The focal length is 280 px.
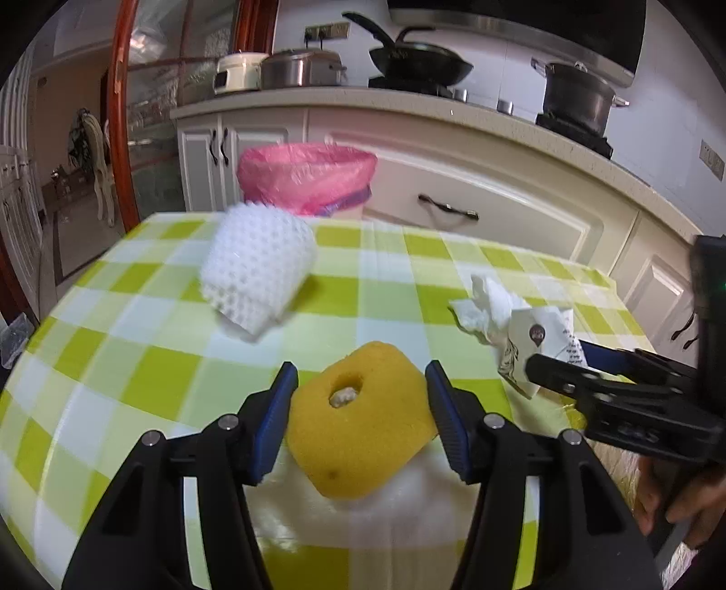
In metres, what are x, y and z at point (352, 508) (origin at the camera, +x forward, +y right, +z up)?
(0.117, -0.005, -0.110)

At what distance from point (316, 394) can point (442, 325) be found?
5.89 inches

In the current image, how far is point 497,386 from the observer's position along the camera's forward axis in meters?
0.188

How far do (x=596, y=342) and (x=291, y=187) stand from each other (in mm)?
452

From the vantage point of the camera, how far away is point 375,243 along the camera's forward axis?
339 mm

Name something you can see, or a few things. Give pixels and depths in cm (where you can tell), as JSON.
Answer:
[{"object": "pink liner", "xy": [309, 177], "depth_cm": 36.8}, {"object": "white foam net sleeve", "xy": [257, 268]}, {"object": "cup", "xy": [540, 345], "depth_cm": 16.0}, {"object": "yellow sponge", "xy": [359, 422], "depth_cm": 10.7}]

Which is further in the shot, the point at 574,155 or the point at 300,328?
the point at 574,155

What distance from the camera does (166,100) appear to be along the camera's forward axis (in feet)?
2.674

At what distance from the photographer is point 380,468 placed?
0.096 metres

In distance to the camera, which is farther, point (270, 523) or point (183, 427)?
point (183, 427)

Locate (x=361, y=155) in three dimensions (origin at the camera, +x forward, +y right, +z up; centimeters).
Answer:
(49.6, 0.0, 27.8)

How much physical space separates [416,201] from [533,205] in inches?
9.46

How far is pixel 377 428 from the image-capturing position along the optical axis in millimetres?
106

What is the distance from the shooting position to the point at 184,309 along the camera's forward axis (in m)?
0.214

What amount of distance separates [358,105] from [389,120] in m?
0.071

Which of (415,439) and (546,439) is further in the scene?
(415,439)

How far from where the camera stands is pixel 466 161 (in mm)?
452

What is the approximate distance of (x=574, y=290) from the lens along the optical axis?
1.047ft
